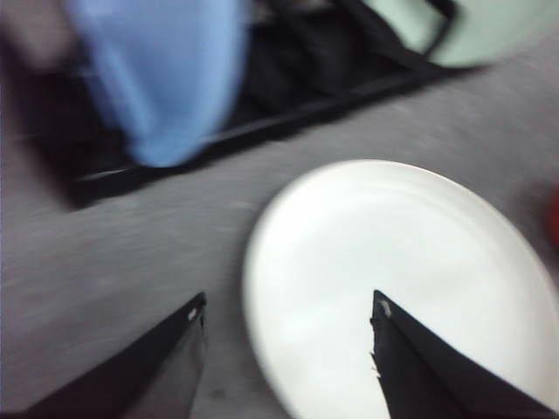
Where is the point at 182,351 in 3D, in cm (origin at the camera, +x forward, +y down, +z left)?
(9.6, 3.4, 2.6)

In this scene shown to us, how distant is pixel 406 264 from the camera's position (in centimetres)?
28.9

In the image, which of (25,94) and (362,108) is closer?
(25,94)

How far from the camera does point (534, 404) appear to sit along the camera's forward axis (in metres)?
0.072

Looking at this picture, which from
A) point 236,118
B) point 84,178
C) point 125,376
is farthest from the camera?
point 236,118

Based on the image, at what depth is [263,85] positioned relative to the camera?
32.2 cm

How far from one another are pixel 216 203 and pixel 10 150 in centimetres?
15.1

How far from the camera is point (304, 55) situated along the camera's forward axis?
11.41 inches

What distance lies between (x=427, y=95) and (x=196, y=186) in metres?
0.237

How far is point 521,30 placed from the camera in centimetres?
32.6

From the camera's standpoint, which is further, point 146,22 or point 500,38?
point 500,38

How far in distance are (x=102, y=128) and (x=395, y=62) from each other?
0.827ft

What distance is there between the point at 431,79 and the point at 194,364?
34.9cm

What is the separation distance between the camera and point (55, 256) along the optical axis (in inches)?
10.04

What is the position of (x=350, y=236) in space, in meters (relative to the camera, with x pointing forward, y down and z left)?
(0.291, 0.021, -0.044)

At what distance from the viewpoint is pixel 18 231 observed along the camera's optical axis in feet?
0.849

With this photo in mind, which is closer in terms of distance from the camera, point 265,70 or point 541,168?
point 265,70

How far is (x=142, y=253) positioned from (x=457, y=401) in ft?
0.760

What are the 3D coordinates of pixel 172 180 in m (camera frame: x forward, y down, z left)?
(0.295, -0.021, 0.088)

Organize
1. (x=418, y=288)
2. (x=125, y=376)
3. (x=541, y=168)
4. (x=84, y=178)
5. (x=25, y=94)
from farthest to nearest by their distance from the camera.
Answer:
(x=541, y=168) > (x=418, y=288) > (x=84, y=178) > (x=25, y=94) > (x=125, y=376)

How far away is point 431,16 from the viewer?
0.383 meters

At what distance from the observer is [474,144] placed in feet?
1.185

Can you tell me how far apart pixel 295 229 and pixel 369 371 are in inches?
4.02
